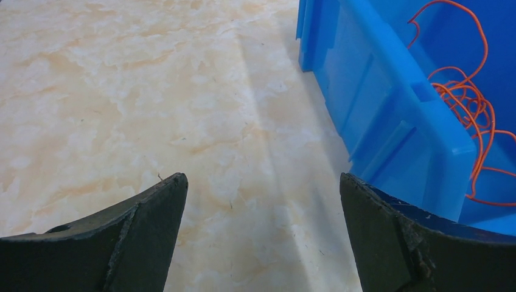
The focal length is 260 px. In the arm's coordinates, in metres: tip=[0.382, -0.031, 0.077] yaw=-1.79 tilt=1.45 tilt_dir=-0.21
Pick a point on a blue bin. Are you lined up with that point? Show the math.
Blue bin: at (411, 145)
Where the gripper would land if lowered vertically: (266, 215)
Offset right in the image ≈ 0.072 m
Offset up in the image ≈ 0.003 m
Image right, in the arm's axes = (cos(yaw), sin(yaw)) = (cos(-1.79), sin(-1.79)) = (-0.217, -0.976)
Image up, in the arm's axes = (-sin(yaw), cos(yaw)) = (0.976, -0.217)
Move = offset right * image right + offset up * image up = 0.072 * (-0.217, -0.976) + 0.003 * (0.976, -0.217) = (-0.013, -0.071) m
Goal = tip + move = (0.382, -0.031) + (-0.013, -0.071) = (0.369, -0.102) m
Distance to move = sqrt((-0.013)^2 + (-0.071)^2) = 0.072 m
Lined up (within 0.02 m)? 0.072 >= 0.02, so no
